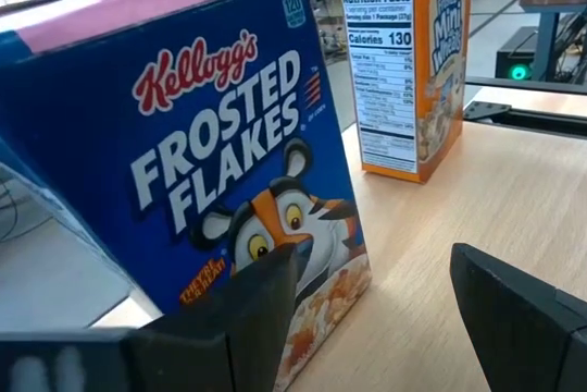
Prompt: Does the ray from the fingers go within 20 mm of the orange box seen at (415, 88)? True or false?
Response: False

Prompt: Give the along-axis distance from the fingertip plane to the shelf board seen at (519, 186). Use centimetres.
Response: 8.8 cm

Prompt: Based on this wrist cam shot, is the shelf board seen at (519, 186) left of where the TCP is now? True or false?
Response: False

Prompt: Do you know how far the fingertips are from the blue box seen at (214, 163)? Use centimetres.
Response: 5.7 cm

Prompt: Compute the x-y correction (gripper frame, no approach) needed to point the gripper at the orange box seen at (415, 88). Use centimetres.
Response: Right: 2.3 cm, then up: 4.7 cm

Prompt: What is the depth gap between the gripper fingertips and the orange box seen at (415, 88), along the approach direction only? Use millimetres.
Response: 84 mm

